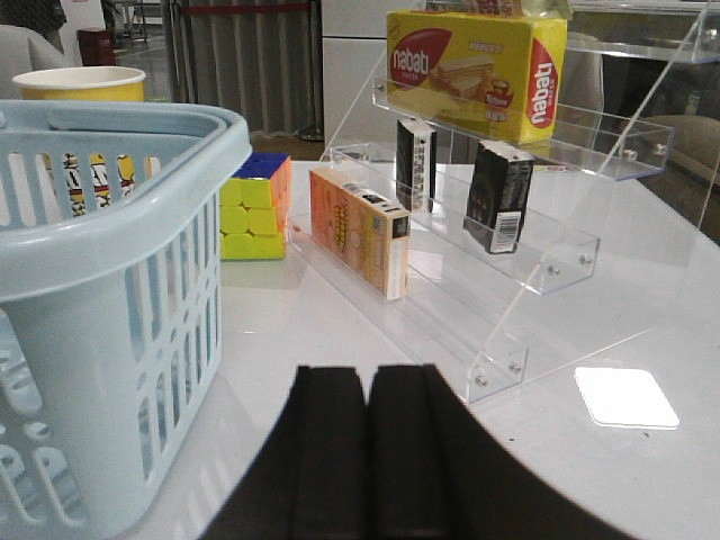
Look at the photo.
[request] Estimate, in the real 3D scene, the distance from the yellow nabati box at (473,66) to pixel (249,311). In cm, please.
[reply] 28.4 centimetres
[request] Give a pixel on an orange box, and its distance along the optical axis in cm.
[reply] (360,232), 51.1 centimetres
[request] Which of these two is further from the camera: pixel (77,114), pixel (29,305)?
[reply] pixel (77,114)
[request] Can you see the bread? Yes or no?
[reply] no
